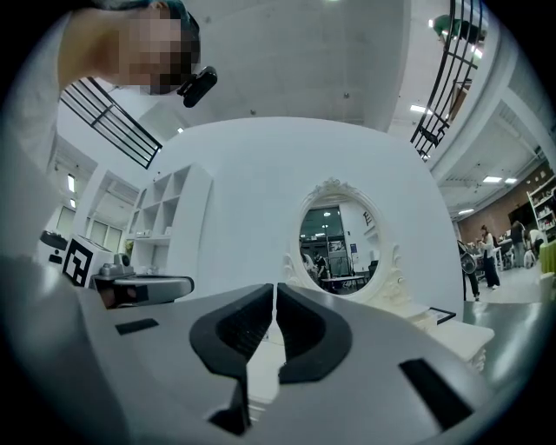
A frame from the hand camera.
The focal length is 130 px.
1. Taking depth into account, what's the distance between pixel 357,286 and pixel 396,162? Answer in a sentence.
That's roughly 89.9 cm.
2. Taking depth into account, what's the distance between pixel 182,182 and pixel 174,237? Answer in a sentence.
That's roughly 57.8 cm.
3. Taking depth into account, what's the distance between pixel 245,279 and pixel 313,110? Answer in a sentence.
That's roughly 431.9 cm.
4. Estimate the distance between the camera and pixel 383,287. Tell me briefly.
Maybe 50.8 cm.
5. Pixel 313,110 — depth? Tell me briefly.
Close to 303.2 cm.
